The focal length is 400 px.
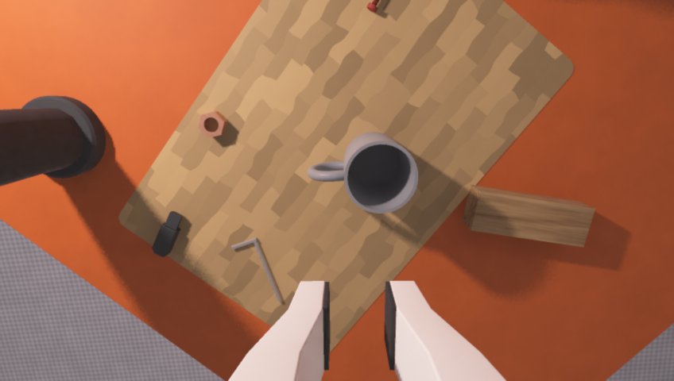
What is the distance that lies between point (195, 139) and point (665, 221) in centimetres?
55.0

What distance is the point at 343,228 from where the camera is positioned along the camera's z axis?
1.546 feet

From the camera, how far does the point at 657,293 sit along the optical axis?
1.589 feet

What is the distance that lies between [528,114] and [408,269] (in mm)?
221

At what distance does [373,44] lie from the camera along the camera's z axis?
1.395 ft

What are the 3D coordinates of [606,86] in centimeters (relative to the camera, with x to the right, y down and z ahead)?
(29.1, -11.2, 43.2)

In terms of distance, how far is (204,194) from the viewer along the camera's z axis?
0.465 m

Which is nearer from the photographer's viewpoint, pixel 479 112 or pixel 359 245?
pixel 479 112

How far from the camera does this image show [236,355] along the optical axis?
20.18 inches

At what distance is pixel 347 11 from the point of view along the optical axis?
418 mm

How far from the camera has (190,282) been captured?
491 millimetres

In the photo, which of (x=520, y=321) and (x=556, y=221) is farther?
(x=520, y=321)

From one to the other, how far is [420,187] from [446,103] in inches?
3.84

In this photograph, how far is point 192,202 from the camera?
46.7cm

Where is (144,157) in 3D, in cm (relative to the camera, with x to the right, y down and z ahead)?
(-22.0, -3.8, 45.7)

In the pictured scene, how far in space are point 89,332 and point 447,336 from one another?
1.638 metres

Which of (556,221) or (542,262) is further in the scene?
(542,262)
